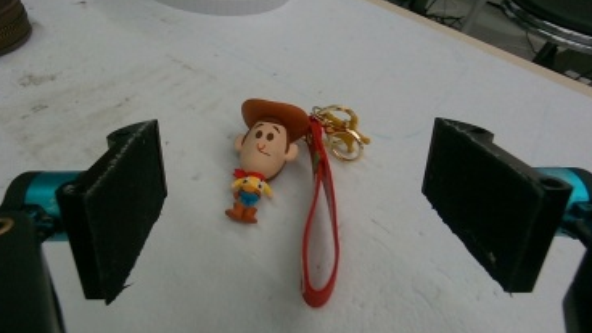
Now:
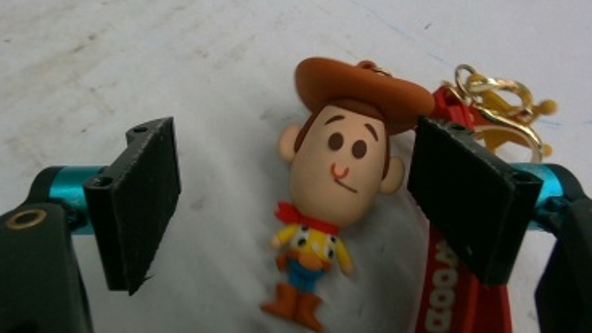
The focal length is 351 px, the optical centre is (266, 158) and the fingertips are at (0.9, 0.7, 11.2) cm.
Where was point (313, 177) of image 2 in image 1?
[249, 151]
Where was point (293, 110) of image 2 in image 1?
[243, 133]
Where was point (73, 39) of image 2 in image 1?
[115, 100]
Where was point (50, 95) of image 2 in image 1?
[105, 128]
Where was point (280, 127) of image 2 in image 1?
[235, 138]
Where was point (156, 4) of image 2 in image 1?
[163, 82]
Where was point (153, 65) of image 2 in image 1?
[164, 112]
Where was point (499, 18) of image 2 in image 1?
[361, 88]
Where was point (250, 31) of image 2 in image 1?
[218, 95]
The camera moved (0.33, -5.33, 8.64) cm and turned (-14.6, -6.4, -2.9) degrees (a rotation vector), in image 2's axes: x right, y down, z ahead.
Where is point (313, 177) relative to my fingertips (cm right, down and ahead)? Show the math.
Same point in image 1: (249, 151)
Lens distortion: small
Without the rotation = (249, 151) rotated by (14.6, 6.4, 2.9) degrees = (291, 59)
Parallax in y = 59 - 177 = -118 px
Pixels from centre = 59 - 158 = -99 px
Depth = (focal length * move down - pixels from centre * move ahead) / parallax = (351 * (-5.33) - (-99) * 8.64) / (-118) = (-1870.83 - (-855.36)) / (-118) = -1015.47 / (-118) = 8.6 cm
Right of the camera = (x - centre x) * depth / focal length = (313 - 266) * 8.6 / 351 = 1.2 cm
Down from the camera = (y - centre y) * depth / focal length = (177 - 158) * 8.6 / 351 = 0.5 cm
Offset = (right, down, depth) - fingertips = (1.2, 0.5, 8.6) - (0.9, 0.7, 11.2) = (0.3, -0.2, -2.6) cm
Would closing now pinch that exact spot? yes
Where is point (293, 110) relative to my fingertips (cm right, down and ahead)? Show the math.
Same point in image 1: (243, 133)
Lens distortion: small
Without the rotation = (243, 133) rotated by (14.6, 6.4, 2.9) degrees = (286, 39)
Parallax in y = 39 - 110 = -71 px
Pixels from centre = 39 - 158 = -119 px
Depth = (focal length * move down - pixels from centre * move ahead) / parallax = (351 * (-5.33) - (-119) * 8.64) / (-71) = (-1870.83 - (-1028.16)) / (-71) = -842.67 / (-71) = 11.9 cm
Right of the camera = (x - centre x) * depth / focal length = (293 - 266) * 11.9 / 351 = 0.9 cm
Down from the camera = (y - centre y) * depth / focal length = (110 - 158) * 11.9 / 351 = -1.6 cm
Offset = (right, down, depth) - fingertips = (0.9, -1.6, 11.9) - (0.9, 0.7, 11.2) = (0.0, -2.3, 0.7) cm
Would closing now pinch that exact spot? no
